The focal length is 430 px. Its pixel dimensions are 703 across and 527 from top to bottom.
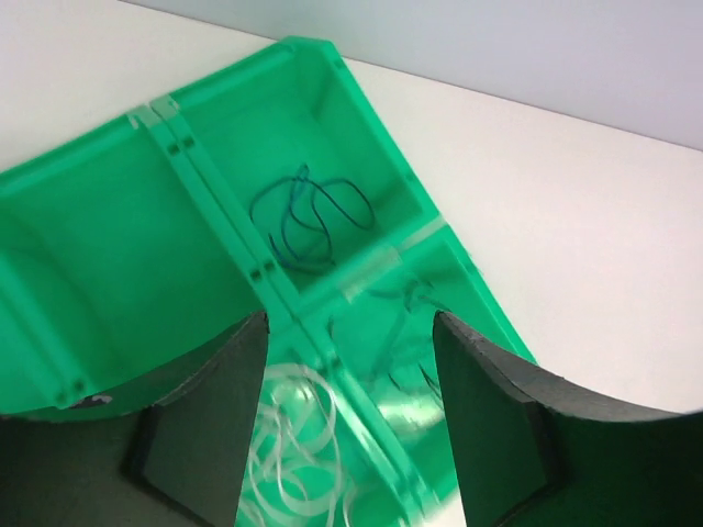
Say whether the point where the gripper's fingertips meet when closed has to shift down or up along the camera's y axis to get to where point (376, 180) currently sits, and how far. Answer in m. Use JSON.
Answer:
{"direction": "up", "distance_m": 0.084}

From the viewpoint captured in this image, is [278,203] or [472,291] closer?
[472,291]

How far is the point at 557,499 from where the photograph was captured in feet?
0.205

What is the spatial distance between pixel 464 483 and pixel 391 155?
22.2 centimetres

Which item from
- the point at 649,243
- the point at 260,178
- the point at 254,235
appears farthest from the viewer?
the point at 649,243

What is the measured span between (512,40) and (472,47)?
0.099 ft

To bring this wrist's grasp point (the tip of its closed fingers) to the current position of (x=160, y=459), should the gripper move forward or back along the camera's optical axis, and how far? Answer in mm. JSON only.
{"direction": "back", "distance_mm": 82}

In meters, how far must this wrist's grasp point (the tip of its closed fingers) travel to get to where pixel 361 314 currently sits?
0.196

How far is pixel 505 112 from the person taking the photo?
408 mm

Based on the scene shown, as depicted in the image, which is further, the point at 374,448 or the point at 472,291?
the point at 472,291

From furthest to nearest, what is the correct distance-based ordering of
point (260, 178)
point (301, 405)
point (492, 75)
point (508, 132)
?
point (508, 132)
point (492, 75)
point (260, 178)
point (301, 405)

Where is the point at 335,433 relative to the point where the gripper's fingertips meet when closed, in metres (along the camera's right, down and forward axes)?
(-0.010, 0.086, 0.124)

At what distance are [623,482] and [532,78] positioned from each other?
39.7cm

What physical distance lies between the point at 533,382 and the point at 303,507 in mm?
269

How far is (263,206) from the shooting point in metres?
0.336

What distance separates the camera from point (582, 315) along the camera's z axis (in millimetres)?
404

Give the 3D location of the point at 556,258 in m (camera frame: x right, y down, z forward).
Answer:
(0.190, -0.011, 0.403)

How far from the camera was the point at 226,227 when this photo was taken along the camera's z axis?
257mm

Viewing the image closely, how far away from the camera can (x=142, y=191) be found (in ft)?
1.037

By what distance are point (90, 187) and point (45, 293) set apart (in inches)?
3.37

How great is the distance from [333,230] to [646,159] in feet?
1.135

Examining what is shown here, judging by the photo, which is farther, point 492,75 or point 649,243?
point 649,243

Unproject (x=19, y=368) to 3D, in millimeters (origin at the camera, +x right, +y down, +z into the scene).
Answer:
(-217, 64, 276)

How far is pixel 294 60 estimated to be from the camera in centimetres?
31.7

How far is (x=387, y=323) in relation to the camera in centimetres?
34.8

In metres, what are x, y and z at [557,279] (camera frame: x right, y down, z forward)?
(0.190, 0.009, 0.401)

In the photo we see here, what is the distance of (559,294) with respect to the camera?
1.312 ft
